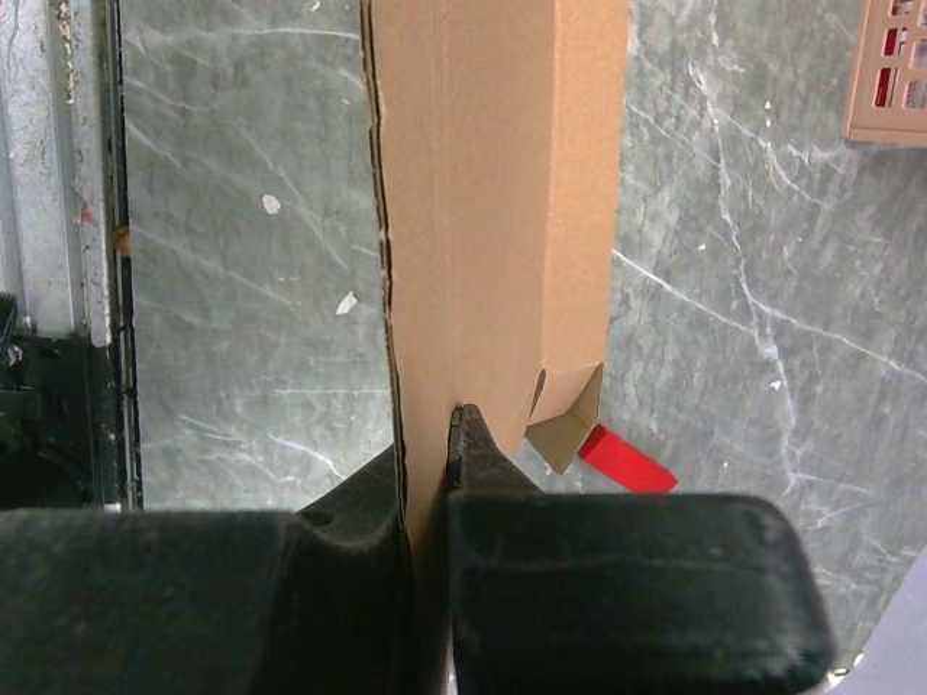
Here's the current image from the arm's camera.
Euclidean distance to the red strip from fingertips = 0.295 m.
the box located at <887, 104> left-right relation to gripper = Right.
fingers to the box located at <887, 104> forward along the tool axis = 0.246 m.
